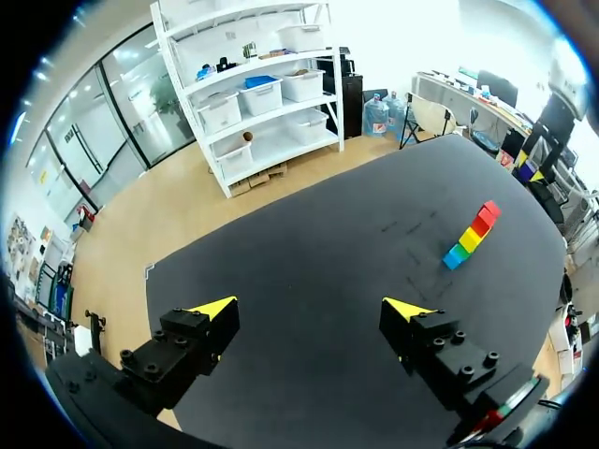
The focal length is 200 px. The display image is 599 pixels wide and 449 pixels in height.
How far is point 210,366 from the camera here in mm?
63

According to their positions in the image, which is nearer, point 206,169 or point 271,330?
point 271,330

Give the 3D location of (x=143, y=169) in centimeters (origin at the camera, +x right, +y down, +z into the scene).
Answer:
(-254.4, -91.0, 215.0)

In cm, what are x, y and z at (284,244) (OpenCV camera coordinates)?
(-4.3, 3.0, 36.3)

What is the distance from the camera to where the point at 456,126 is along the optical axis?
1.093 meters

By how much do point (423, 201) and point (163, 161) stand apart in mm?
3236

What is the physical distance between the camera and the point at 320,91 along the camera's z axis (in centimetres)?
125.8

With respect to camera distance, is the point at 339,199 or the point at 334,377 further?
the point at 339,199

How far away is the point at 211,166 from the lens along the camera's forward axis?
128.2cm

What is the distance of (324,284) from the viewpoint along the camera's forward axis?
1.018ft

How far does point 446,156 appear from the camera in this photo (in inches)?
19.13

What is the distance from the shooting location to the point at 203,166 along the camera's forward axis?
6.349 feet

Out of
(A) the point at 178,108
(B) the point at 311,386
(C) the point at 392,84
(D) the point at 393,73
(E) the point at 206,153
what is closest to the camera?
(B) the point at 311,386

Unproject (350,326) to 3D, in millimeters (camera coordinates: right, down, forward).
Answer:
(63, 147, 265)

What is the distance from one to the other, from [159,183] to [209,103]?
5.086ft

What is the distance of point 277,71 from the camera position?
1289 millimetres

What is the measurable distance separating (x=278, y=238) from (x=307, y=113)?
1.567 metres

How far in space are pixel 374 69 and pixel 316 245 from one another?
229.4cm

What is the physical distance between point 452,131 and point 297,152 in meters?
1.346

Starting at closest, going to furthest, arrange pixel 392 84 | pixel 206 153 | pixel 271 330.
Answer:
pixel 271 330 → pixel 206 153 → pixel 392 84

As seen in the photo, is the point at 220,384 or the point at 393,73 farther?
the point at 393,73

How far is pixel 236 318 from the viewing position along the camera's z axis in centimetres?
10.0

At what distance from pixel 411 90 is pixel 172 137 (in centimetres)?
348.7
